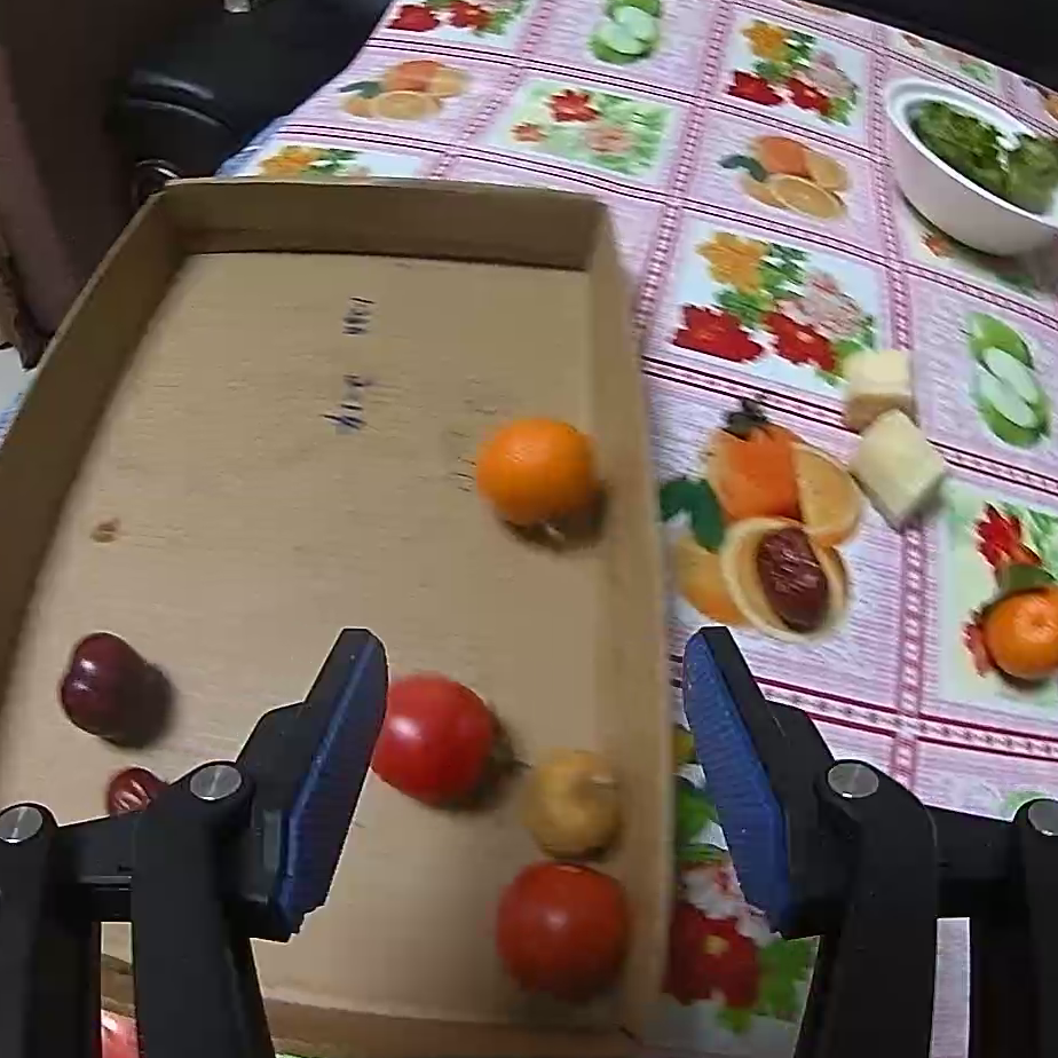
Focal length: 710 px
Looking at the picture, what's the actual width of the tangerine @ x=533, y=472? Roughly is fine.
Roughly 36 mm.

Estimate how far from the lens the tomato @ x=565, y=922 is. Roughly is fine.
Roughly 134 mm.

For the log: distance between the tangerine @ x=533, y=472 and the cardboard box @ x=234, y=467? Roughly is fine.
Roughly 107 mm.

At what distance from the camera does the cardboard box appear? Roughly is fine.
Roughly 232 mm.

